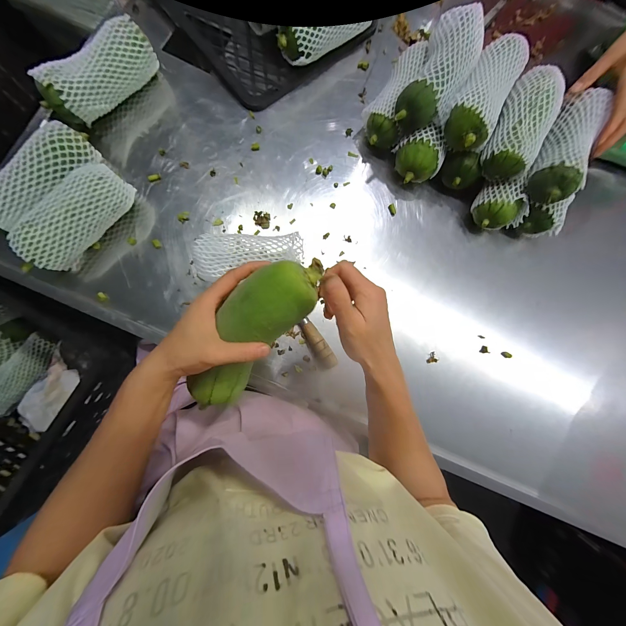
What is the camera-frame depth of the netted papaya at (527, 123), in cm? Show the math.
Opposite edges: (552, 65), (493, 182)
Real size across the view ~ 22.1 cm
Size in pixels = sqrt((552 - 493)**2 + (182 - 65)**2) = 131 px
Focal length ~ 270 px
Depth = focal length * real size / size in pixels = 270 * 22.1 / 131 = 45.5 cm
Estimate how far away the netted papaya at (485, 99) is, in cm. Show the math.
Opposite edges: (514, 33), (454, 152)
Real size across the view ~ 22.3 cm
Size in pixels = sqrt((514 - 454)**2 + (152 - 33)**2) = 133 px
Depth = focal length * real size / size in pixels = 270 * 22.3 / 133 = 45.3 cm
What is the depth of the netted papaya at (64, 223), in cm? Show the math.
Opposite edges: (113, 170), (26, 262)
Real size across the view ~ 20.3 cm
Size in pixels = sqrt((113 - 26)**2 + (262 - 170)**2) = 127 px
Depth = focal length * real size / size in pixels = 270 * 20.3 / 127 = 43.2 cm
